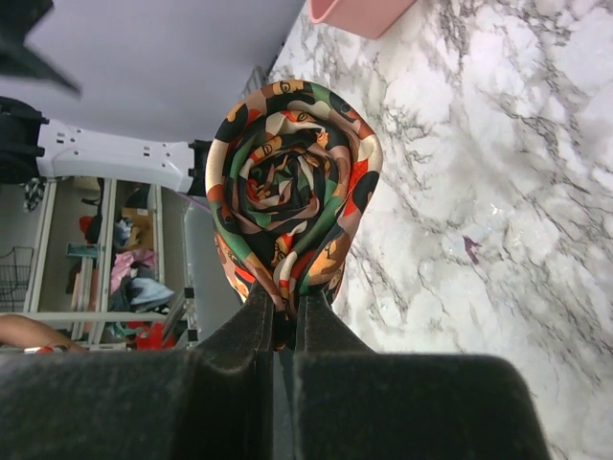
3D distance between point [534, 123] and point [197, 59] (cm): 66
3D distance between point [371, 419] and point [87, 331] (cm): 249
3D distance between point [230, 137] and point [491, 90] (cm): 28
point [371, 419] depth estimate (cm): 3
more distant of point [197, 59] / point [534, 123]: point [197, 59]
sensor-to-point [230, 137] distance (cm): 13
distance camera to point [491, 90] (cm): 32
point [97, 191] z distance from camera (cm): 253
